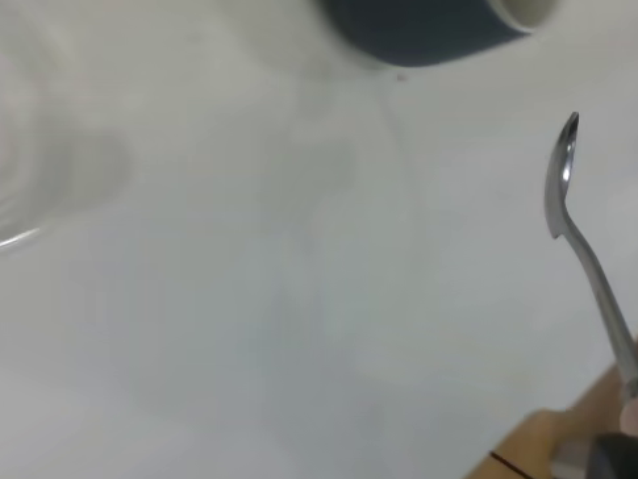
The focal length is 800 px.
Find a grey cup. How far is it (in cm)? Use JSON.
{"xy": [441, 19], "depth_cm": 34.0}
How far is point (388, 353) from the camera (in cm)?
43.8
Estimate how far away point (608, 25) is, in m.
0.59
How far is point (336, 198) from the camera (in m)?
0.40
